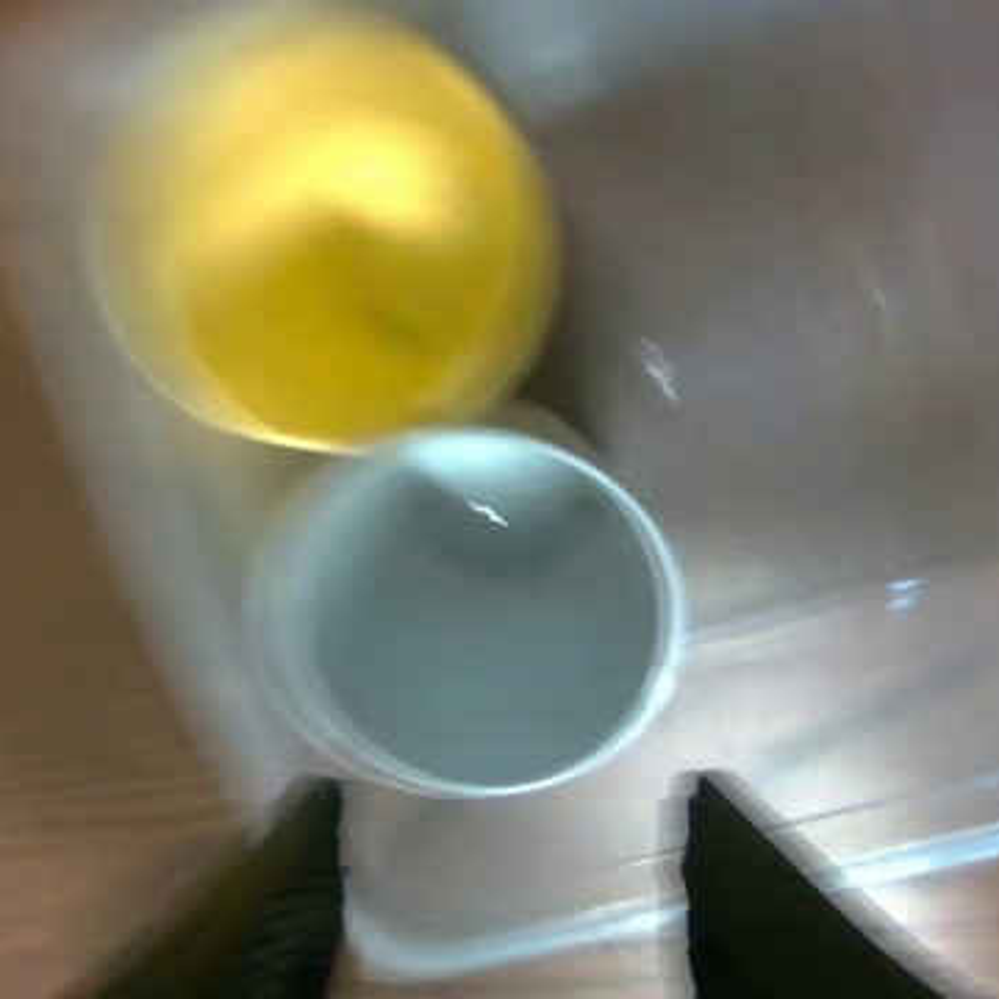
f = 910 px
Should a person facing the camera turn left to look at the yellow cup? Answer: no
Trimming one side off the image so that the yellow cup is cut out, which side goes, the right or left? Answer: left
